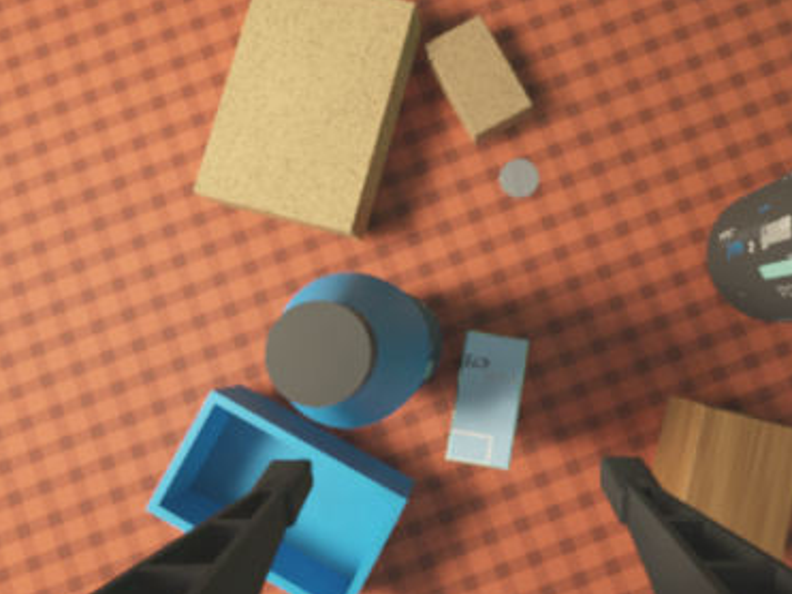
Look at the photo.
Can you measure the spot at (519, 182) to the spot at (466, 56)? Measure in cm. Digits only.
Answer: 7
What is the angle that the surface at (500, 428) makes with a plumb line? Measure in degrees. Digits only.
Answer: 89
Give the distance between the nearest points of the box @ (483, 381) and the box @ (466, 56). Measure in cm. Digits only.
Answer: 10
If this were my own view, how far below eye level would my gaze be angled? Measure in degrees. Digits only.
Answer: 82
